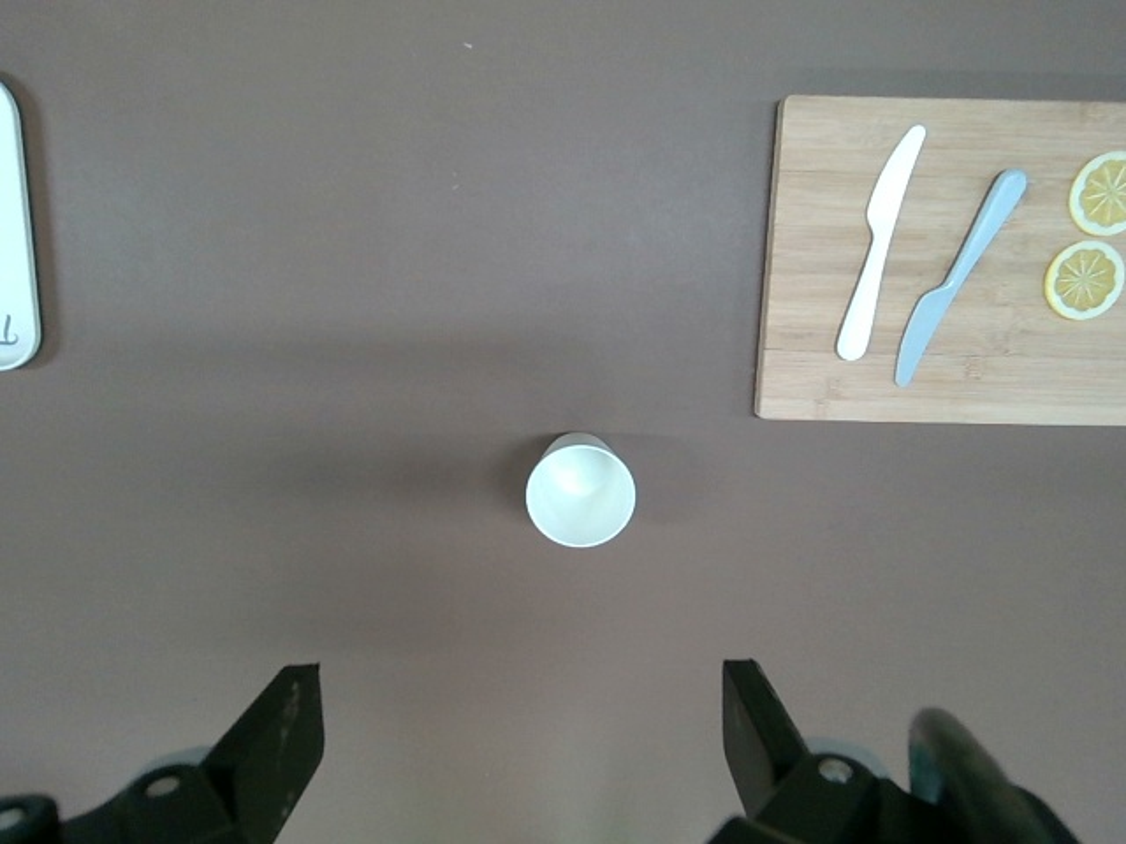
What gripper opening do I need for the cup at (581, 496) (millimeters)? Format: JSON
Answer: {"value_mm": 83}
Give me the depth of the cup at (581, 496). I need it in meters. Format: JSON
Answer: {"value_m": 0.549}
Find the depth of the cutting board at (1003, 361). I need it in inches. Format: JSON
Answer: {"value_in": 21.1}
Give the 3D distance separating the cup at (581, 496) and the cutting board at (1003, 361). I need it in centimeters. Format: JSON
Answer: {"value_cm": 35.2}
